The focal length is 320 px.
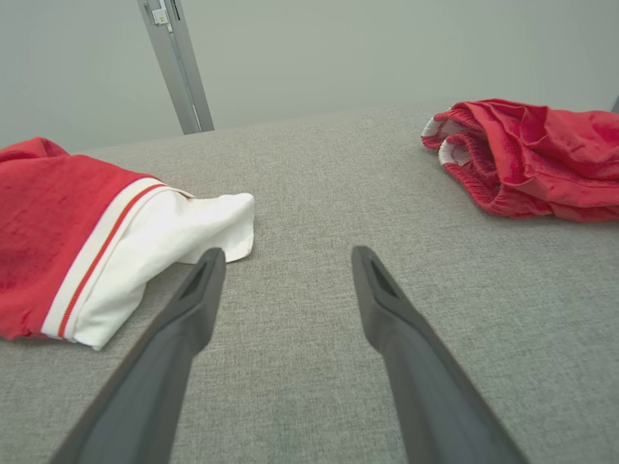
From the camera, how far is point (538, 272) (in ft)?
0.652

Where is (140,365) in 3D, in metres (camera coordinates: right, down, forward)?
(-0.035, 0.028, 0.063)

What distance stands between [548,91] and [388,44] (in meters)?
0.394

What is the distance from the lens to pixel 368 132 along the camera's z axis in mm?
353

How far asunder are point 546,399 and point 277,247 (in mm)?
159

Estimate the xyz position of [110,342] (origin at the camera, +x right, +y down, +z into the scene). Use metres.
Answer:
(-0.113, 0.063, 0.169)

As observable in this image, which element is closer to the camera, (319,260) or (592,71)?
(319,260)

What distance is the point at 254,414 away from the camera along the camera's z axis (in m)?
0.145

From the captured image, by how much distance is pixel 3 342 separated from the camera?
0.559 feet

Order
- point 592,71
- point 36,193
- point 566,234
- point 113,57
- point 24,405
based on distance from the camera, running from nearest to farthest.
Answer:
point 24,405
point 36,193
point 566,234
point 113,57
point 592,71

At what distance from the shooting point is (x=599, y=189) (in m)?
0.211

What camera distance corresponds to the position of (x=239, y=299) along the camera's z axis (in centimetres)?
18.9

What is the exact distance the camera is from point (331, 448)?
5.37 inches

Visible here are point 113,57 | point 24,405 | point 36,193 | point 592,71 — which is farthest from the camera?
point 592,71

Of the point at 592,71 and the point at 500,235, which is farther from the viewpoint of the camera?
the point at 592,71

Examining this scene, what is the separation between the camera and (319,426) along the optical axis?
0.466ft

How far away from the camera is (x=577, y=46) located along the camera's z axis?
0.691m

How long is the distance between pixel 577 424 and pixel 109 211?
0.850 feet

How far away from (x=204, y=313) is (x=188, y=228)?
4.81 inches

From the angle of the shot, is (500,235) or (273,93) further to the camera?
(273,93)

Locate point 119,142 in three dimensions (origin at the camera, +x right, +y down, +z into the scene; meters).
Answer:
(-0.440, -0.208, 0.691)

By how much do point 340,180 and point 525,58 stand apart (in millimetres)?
679

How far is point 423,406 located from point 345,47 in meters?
0.706
